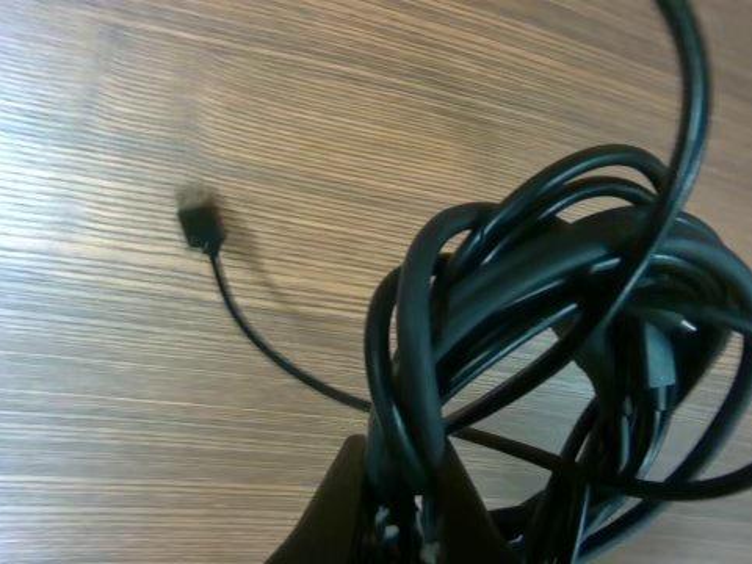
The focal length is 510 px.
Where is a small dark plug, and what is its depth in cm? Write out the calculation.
Position in the image: (199, 213)
Edge pixels: (193, 188), (208, 254)
Size in pixels = √((208 - 193)² + (254 - 188)²) = 68 px
True size ≈ 2.8 cm
Depth = focal length × true size / size in pixels = 510 × 2.8 / 68 = 21.0 cm
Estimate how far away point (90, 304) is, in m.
0.20
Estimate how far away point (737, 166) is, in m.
0.28
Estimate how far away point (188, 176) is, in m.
0.21
